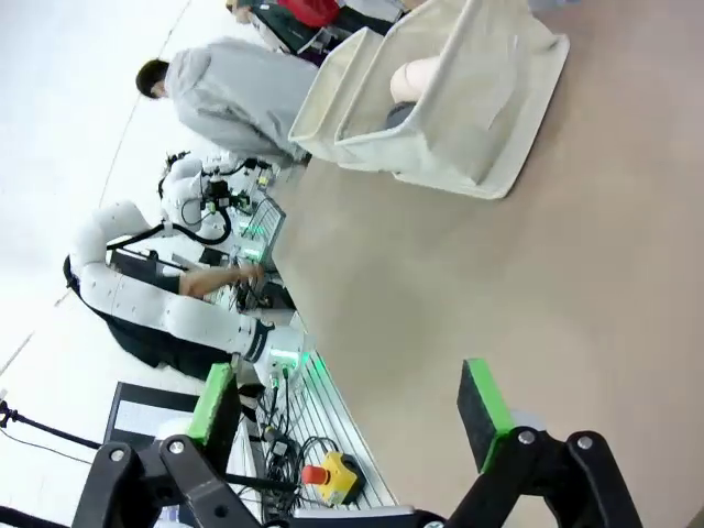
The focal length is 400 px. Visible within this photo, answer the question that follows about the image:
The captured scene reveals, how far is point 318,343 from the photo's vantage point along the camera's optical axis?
0.689 m

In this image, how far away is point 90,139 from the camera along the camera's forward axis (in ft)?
11.331

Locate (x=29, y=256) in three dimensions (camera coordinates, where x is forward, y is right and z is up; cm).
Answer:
(343.5, -364.2, 16.8)

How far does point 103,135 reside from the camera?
11.506ft

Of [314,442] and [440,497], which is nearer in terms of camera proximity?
[440,497]

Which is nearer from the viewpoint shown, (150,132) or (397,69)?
(397,69)

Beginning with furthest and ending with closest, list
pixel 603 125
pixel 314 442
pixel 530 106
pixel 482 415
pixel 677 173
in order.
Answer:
1. pixel 314 442
2. pixel 530 106
3. pixel 603 125
4. pixel 677 173
5. pixel 482 415

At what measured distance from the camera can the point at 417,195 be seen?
553 mm

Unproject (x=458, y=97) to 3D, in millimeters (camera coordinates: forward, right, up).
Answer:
(328, 95, 157)

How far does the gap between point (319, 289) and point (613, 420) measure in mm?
611

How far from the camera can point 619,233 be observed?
0.256 metres

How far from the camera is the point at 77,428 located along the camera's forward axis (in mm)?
2239

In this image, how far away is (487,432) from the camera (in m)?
0.101

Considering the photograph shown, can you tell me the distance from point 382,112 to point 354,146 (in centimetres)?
13.9

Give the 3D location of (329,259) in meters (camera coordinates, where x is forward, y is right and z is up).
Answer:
(0.782, -0.046, 0.025)

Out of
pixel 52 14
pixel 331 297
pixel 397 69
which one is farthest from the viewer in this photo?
pixel 52 14

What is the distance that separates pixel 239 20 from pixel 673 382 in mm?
4790

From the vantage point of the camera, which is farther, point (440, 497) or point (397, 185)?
point (397, 185)

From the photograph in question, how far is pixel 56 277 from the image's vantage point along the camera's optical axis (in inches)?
142.51

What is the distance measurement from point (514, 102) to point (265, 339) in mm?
882

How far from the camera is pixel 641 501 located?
0.171 meters

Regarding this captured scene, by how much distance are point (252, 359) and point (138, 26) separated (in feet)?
13.893

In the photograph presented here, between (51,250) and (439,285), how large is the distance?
460.5 centimetres
